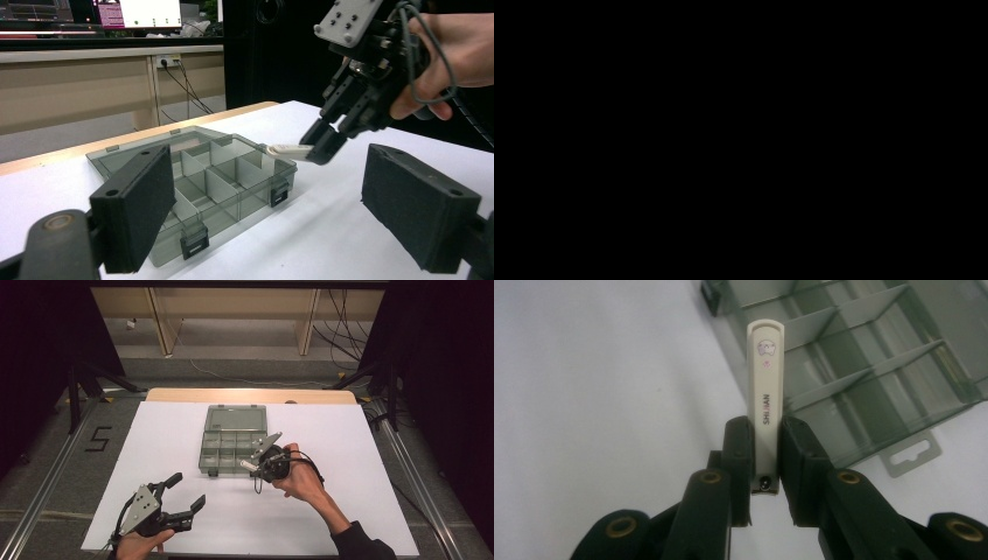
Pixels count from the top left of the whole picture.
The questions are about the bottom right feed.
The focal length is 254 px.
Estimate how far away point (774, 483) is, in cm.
9.3
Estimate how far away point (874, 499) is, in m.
0.060
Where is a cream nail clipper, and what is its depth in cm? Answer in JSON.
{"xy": [765, 368], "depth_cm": 8.5}
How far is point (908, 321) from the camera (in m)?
0.203
